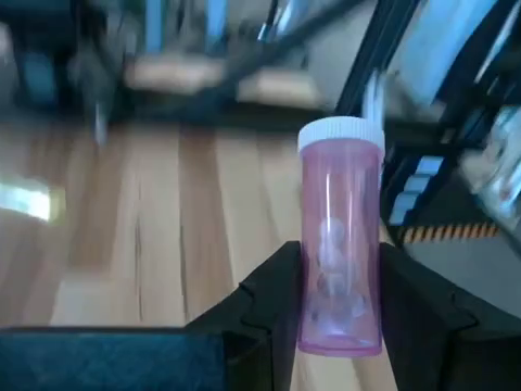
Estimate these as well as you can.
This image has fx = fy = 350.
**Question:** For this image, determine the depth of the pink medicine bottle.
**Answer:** 9.6 centimetres

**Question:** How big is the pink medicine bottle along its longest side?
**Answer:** 6.4 centimetres

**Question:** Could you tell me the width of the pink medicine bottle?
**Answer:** 2.1 centimetres

